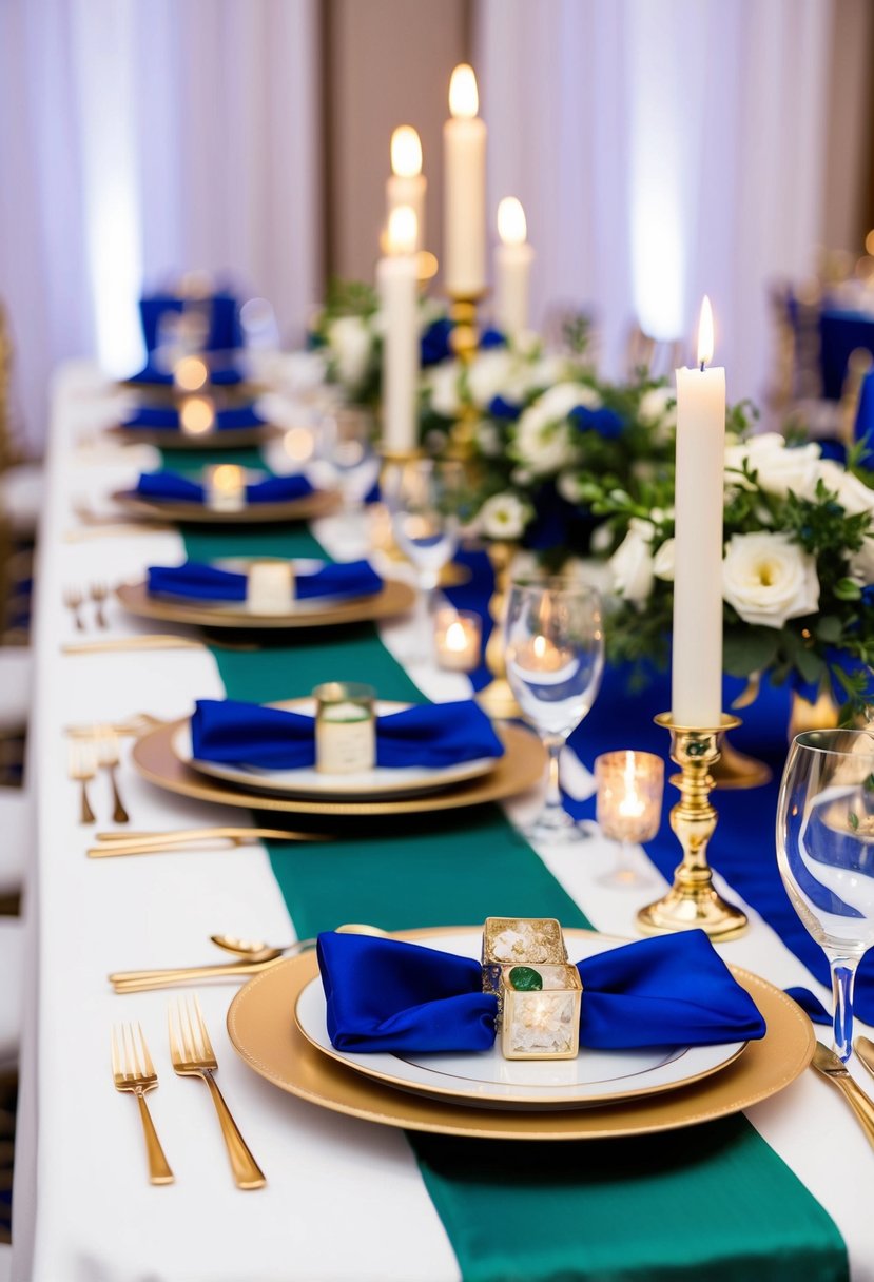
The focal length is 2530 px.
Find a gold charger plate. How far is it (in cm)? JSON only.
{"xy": [416, 1111], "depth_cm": 140.5}
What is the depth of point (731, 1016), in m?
1.462
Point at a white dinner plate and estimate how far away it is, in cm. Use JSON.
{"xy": [522, 1073], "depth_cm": 143.0}
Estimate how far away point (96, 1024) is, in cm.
158.4
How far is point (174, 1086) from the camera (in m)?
1.502
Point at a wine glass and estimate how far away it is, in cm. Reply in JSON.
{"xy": [552, 674], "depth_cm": 188.8}
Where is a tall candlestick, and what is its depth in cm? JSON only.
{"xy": [699, 539], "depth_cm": 167.3}
